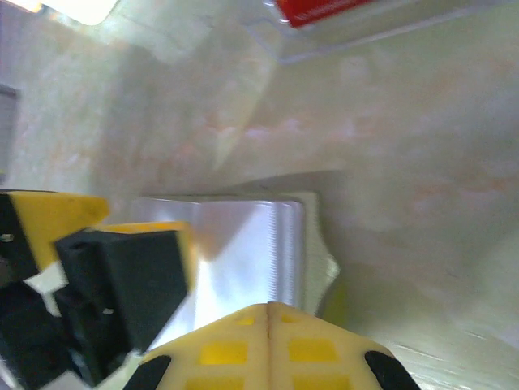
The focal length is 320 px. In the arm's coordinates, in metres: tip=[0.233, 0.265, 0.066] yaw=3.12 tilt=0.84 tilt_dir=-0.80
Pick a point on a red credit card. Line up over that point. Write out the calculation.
Red credit card: pixel (302, 12)
Spot straight below the gripper: (348, 289)
Error right in the picture: about -0.009 m
Error up in the picture: about 0.127 m
Picture right, in the arm's axes = (cos(yaw), sin(yaw)) = (cos(3.12), sin(3.12)) = (-1.000, 0.022)
Picture up, in the arm's axes = (-sin(yaw), cos(yaw)) = (-0.022, -1.000)
Move = error right * picture right + error up * picture up = -0.009 * (-1.000, 0.022) + 0.127 * (-0.022, -1.000) = (0.006, -0.127) m
Target = tip + move = (0.233, 0.265) + (0.006, -0.127) = (0.239, 0.138) m
Distance to move = sqrt(0.006^2 + (-0.127)^2) = 0.127 m
Lined up already (within 0.02 m)? 0.127 >= 0.02, so no
